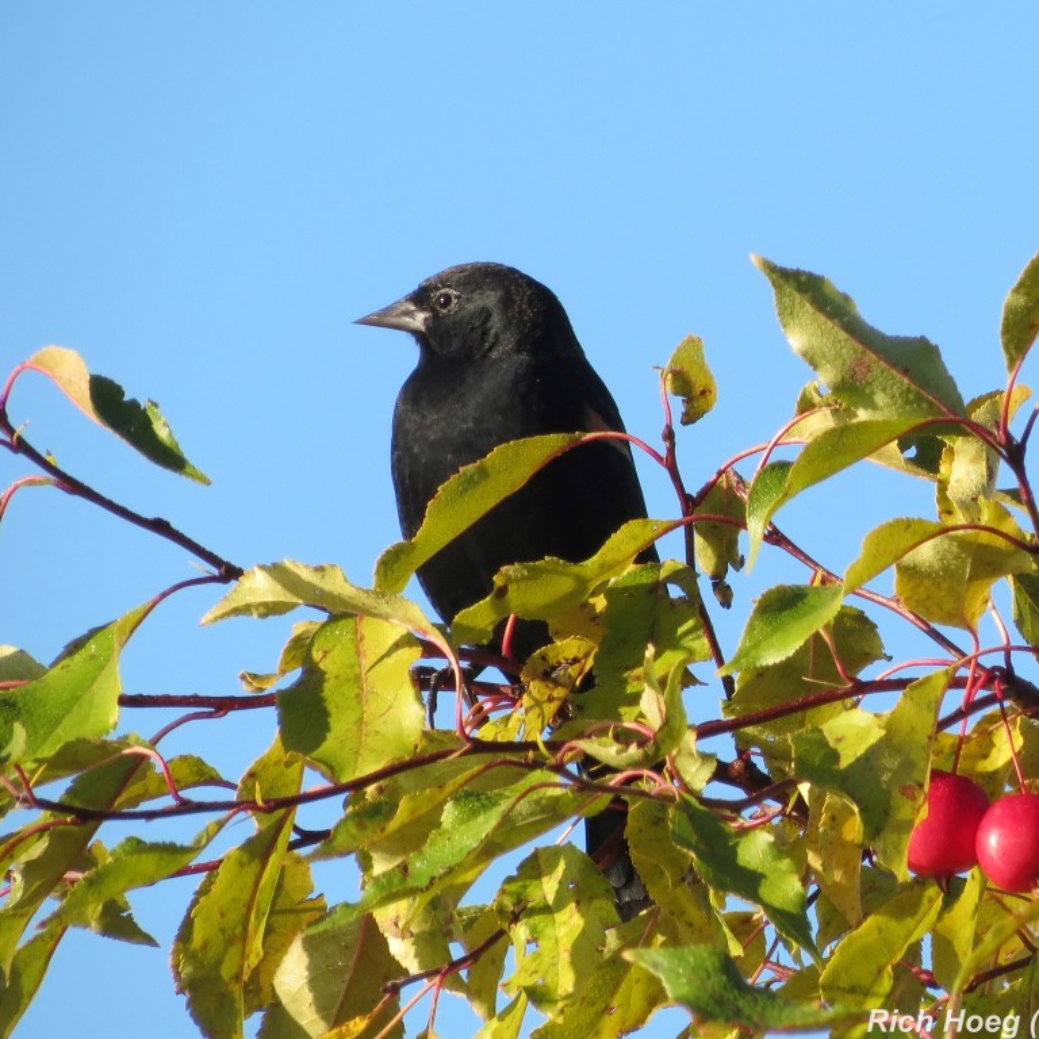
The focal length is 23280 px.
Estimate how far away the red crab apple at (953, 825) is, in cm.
532.4
